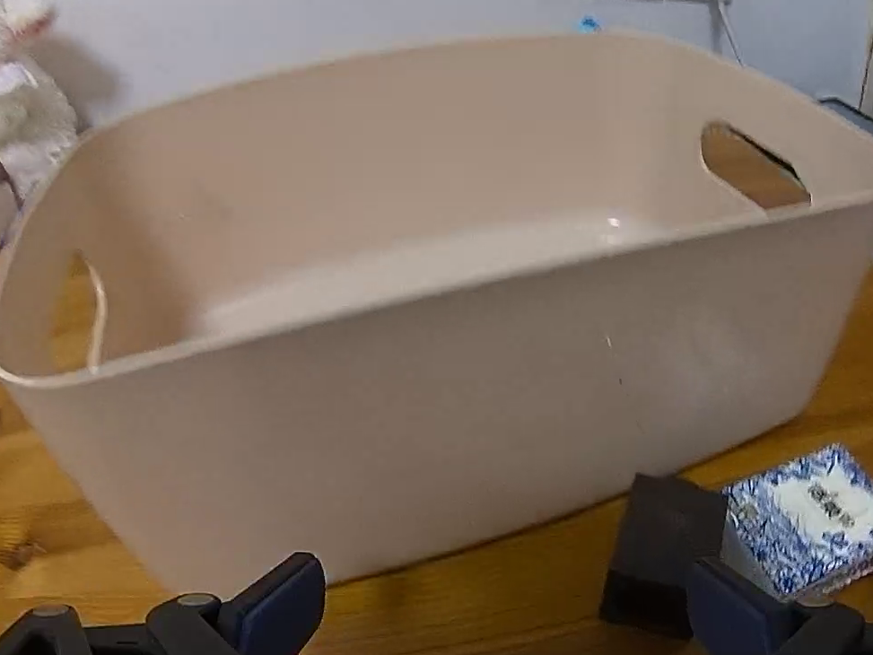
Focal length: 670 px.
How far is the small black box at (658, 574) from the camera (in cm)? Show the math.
Physical span ≈ 5.0 cm
Opposite edges: (644, 631), (684, 479)
Span in pixels = √((684 - 644)² + (631 - 479)²) = 157 px
Distance = focal length × physical span / span in pixels = 670 × 5.0 / 157 = 21.3 cm
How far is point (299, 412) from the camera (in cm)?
14.0
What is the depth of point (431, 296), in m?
0.132
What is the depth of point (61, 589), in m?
0.207
